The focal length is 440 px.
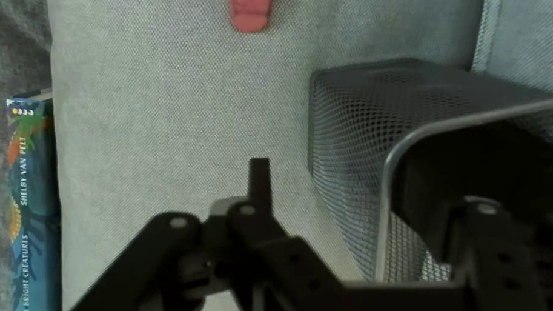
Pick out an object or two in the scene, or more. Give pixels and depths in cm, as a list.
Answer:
- book [29,232]: 36.6 cm
- grey basket [352,142]: 19.2 cm

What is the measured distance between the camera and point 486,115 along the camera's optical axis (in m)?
0.157

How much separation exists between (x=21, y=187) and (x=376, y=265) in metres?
0.306

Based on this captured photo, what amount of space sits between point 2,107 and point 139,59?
32.3cm

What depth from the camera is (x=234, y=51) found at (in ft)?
0.768

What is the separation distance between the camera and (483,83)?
19.6 centimetres

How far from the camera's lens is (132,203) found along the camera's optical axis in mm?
285

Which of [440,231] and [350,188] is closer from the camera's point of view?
[440,231]

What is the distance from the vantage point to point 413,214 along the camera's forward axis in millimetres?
159

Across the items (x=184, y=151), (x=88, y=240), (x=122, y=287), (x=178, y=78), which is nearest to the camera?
(x=122, y=287)

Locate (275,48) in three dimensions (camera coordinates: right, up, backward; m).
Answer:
(0.000, 0.057, -0.236)

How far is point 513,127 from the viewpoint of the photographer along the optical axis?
0.641 feet

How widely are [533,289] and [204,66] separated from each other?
0.188 metres

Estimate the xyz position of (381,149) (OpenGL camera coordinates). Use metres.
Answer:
(0.038, 0.002, -0.164)

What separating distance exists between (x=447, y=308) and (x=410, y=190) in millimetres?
72

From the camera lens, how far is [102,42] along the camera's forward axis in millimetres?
241

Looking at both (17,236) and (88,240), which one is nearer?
(88,240)

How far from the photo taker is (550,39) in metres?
0.187
